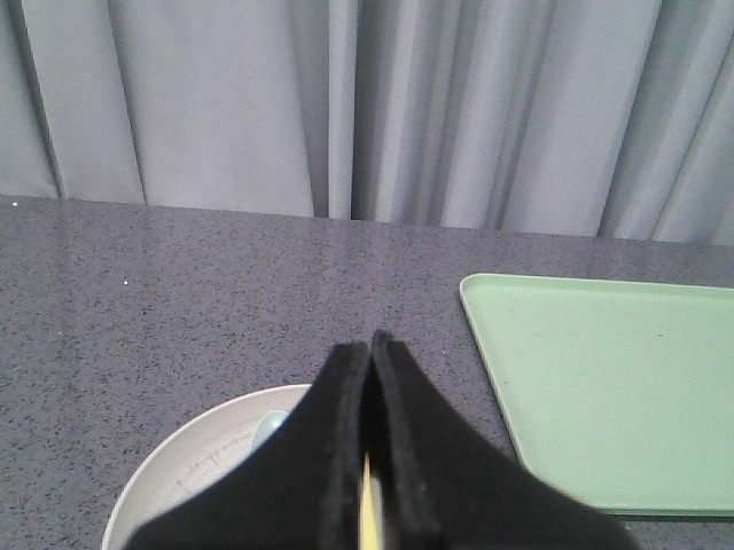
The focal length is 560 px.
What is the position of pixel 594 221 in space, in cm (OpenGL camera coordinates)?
(28.1, 3.5, -70.0)

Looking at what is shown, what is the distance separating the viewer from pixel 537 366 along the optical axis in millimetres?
448

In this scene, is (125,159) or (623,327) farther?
(125,159)

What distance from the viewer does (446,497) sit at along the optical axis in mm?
64

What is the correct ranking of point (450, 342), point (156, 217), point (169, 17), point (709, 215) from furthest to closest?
1. point (709, 215)
2. point (156, 217)
3. point (169, 17)
4. point (450, 342)

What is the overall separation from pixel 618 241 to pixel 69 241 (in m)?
0.621

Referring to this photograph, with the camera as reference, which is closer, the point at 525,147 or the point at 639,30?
the point at 639,30

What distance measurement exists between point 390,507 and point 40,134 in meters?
0.677

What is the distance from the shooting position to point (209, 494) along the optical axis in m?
0.065

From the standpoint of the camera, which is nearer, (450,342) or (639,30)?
(450,342)

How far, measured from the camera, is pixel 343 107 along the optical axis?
614 mm

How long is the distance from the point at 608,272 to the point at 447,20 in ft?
1.054

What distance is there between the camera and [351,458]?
0.256ft

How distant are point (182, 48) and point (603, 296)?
0.497 metres

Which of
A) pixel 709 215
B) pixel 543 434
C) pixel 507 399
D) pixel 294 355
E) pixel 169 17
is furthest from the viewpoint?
pixel 709 215

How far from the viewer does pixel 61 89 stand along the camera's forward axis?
23.46 inches

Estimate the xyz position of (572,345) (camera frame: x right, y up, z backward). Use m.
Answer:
(0.173, -0.081, -0.476)

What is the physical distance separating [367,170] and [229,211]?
17.1cm

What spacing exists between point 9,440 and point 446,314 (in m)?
0.337

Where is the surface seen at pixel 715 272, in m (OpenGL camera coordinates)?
(0.389, -0.025, -0.636)

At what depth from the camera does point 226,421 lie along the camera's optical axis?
0.342m

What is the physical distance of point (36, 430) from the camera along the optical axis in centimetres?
35.1

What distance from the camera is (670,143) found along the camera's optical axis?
2.130ft
